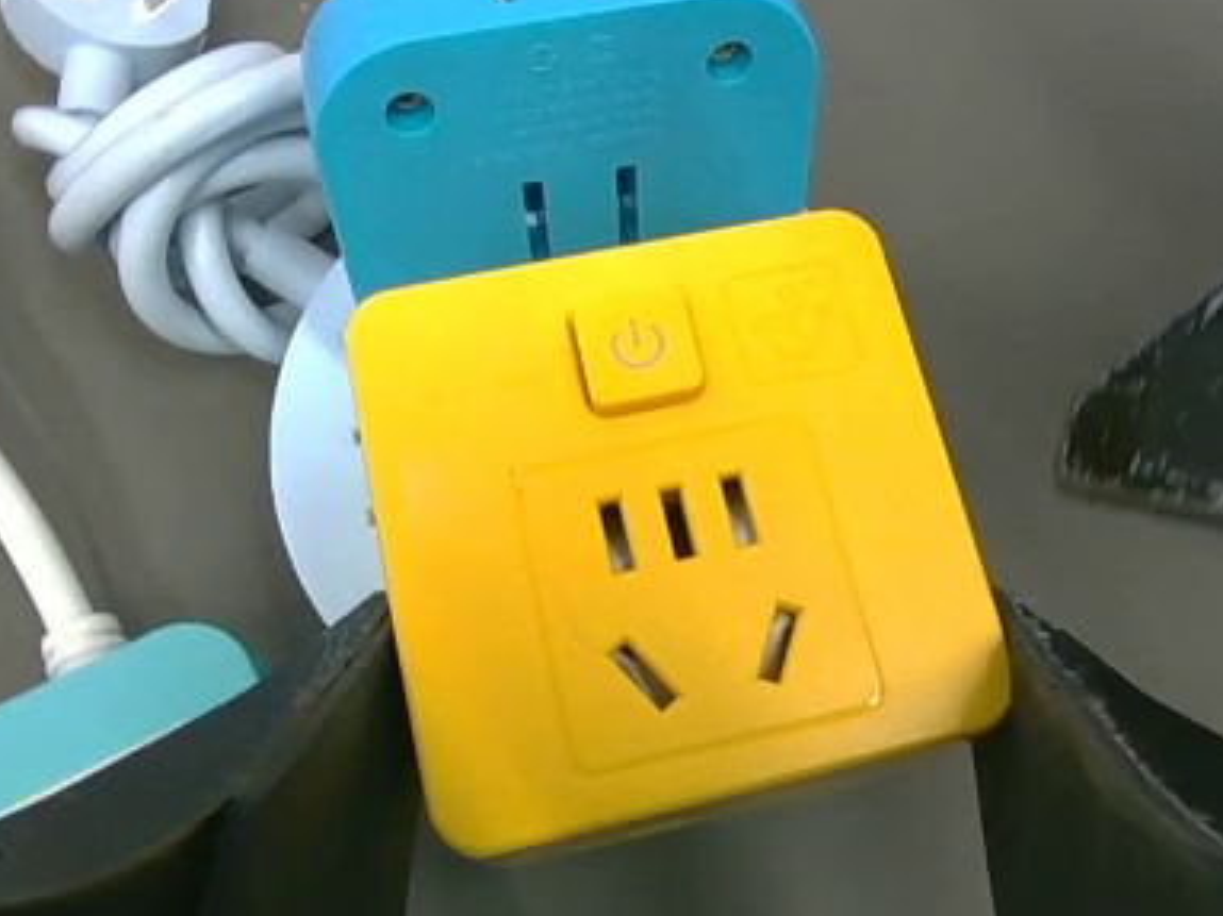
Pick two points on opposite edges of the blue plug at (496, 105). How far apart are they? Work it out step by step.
Actual size ~ 6.0 cm
Edges: (310, 142), (815, 43)
Size in the image = sqrt((815 - 310)**2 + (142 - 43)**2) = 515 px
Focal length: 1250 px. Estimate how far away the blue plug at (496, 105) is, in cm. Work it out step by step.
Depth = focal length * actual size / size in the image = 1250 * 6.0 / 515 = 14.6 cm
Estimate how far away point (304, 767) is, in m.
0.096
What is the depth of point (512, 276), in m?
0.132
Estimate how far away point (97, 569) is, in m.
0.207
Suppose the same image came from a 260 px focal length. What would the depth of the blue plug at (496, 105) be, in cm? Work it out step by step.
Depth = focal length * actual size / size in the image = 260 * 6.0 / 515 = 3.0 cm
